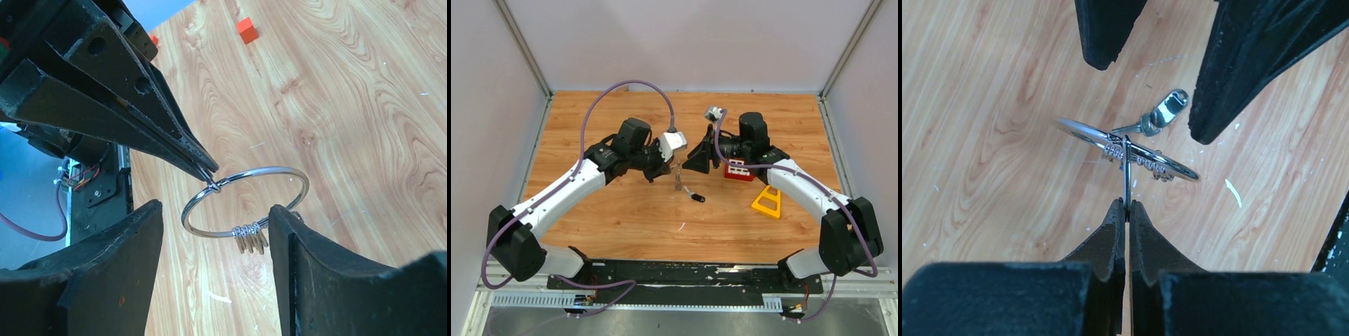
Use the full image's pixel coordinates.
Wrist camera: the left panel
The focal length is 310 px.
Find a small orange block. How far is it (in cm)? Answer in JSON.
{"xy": [247, 28], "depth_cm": 48.1}
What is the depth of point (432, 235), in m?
0.286
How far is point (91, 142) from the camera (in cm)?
50.1
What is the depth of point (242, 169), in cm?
41.0
